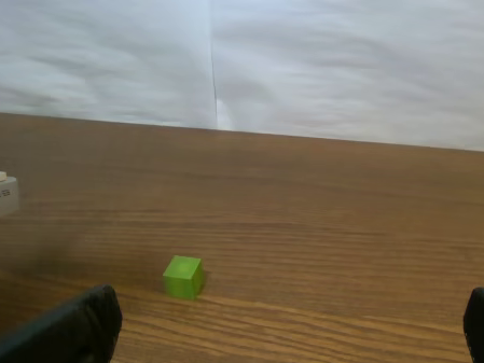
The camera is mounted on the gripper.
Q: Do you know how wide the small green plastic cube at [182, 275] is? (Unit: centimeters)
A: About 3.5 cm.
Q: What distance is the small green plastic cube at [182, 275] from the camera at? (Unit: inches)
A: It's about 12.0 in away.
